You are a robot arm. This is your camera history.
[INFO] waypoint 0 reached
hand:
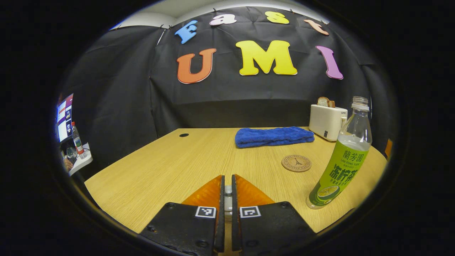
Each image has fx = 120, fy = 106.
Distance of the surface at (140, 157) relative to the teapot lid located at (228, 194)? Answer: about 412 millimeters
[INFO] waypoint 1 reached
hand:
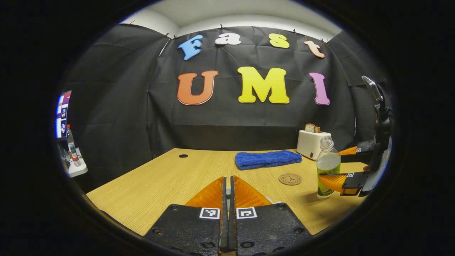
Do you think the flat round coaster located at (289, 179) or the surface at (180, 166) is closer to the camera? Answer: the flat round coaster located at (289, 179)
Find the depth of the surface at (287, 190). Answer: about 264 millimeters
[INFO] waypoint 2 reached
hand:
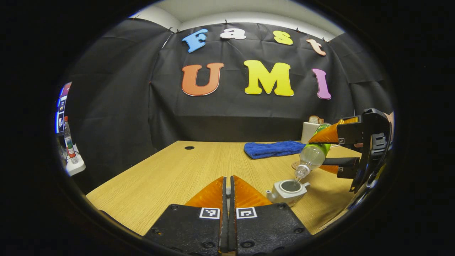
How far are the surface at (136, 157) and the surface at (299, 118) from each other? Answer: about 1159 millimeters
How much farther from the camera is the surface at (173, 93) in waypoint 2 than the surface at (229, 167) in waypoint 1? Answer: 224 millimeters
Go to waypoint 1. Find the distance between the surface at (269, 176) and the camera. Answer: about 368 millimeters
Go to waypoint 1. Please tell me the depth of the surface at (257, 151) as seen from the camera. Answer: about 676 millimeters
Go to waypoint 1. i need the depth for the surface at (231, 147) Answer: about 716 millimeters
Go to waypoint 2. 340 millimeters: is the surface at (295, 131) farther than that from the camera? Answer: yes
